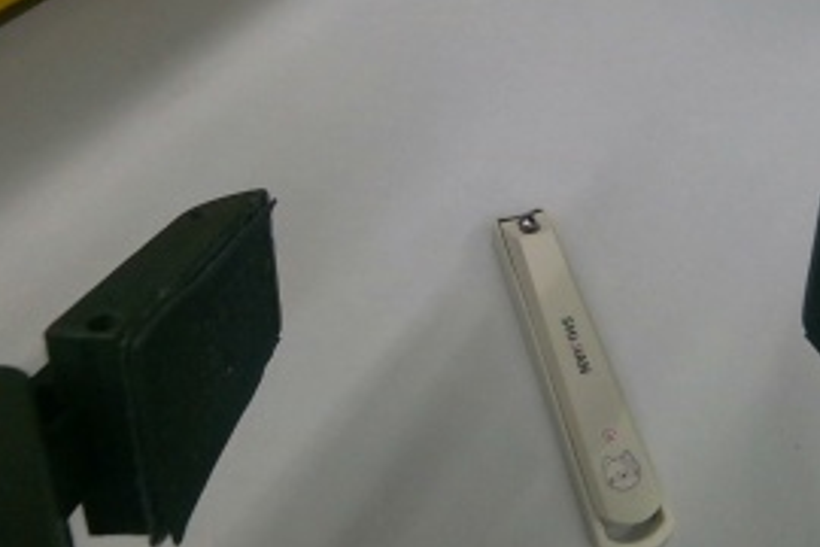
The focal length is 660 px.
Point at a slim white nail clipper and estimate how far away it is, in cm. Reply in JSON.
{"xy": [587, 393], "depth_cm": 12.6}
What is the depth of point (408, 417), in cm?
13.3
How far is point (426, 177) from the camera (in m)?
0.165
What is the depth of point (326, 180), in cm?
16.4
